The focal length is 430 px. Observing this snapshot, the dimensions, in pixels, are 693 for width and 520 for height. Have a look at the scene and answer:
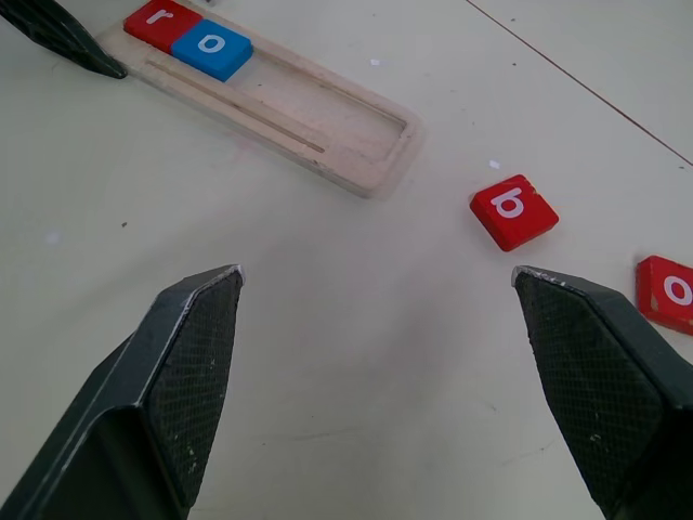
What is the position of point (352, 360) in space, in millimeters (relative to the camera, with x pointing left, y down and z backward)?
(-4, 37, -159)

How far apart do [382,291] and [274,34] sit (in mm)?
169

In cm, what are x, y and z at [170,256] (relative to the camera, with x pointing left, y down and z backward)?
(7.0, -0.1, -17.3)

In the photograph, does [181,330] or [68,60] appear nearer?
[181,330]

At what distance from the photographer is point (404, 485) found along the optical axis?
5.03 inches

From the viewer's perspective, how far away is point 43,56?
0.723ft

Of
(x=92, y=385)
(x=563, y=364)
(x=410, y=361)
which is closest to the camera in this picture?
(x=92, y=385)

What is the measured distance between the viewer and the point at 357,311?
17.2cm

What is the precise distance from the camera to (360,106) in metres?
0.228

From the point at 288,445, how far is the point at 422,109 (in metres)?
0.182

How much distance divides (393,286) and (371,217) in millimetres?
36

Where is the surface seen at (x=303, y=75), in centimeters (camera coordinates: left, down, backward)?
(2.1, -10.2, -23.4)

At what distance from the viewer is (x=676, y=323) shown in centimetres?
18.2

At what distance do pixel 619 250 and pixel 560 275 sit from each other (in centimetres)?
14.2

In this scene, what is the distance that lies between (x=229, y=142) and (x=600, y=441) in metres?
0.192

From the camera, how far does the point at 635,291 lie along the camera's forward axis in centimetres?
19.2

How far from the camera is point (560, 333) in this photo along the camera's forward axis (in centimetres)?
8.1

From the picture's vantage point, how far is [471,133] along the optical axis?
227mm

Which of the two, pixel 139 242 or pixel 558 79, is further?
pixel 558 79

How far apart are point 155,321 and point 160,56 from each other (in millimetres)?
208

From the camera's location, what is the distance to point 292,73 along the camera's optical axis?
23.5cm

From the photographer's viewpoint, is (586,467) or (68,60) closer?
(586,467)

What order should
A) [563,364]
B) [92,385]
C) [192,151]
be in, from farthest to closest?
[192,151], [563,364], [92,385]
